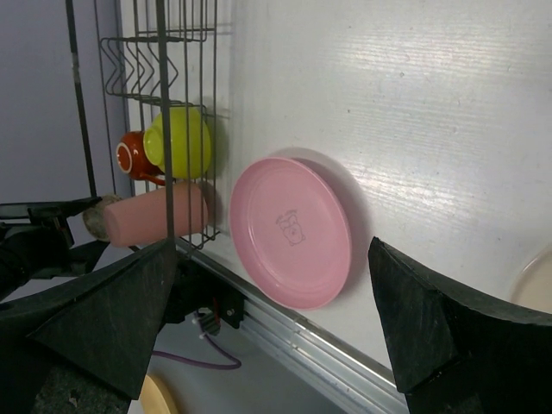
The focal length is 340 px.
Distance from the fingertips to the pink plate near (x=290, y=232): 297 mm.
